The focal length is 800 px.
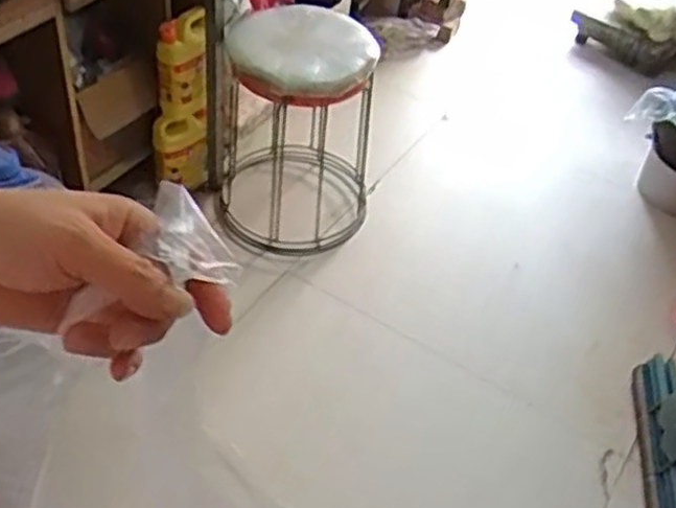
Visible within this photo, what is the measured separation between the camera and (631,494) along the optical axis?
145.4 cm

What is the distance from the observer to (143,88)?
1677mm

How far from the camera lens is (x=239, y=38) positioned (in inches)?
67.66

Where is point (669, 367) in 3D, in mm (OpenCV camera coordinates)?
(624, 214, 1524)

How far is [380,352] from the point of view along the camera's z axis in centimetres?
165.7

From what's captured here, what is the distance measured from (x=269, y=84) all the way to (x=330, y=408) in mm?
659

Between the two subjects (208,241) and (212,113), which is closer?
(208,241)

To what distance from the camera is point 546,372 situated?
164.1 cm

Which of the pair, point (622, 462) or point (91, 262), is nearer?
point (91, 262)

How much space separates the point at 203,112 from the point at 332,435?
0.725 metres

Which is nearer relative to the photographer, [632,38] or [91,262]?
[91,262]

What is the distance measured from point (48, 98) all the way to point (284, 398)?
75.3 centimetres

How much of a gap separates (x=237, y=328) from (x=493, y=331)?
546mm

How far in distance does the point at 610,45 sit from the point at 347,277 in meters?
1.073

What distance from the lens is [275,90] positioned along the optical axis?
153.0cm

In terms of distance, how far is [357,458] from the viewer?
1576 millimetres

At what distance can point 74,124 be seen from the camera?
1.609 m

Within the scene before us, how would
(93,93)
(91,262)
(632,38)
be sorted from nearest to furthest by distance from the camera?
(91,262)
(93,93)
(632,38)

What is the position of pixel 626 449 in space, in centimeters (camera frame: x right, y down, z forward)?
(54.3, 36.9, 152.3)

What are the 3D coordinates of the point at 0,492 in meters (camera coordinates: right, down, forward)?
(-0.205, 0.145, 0.483)

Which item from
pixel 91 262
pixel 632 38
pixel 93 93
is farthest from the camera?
pixel 632 38

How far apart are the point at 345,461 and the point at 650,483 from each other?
56.0 centimetres

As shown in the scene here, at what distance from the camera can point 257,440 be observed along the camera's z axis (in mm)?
1605
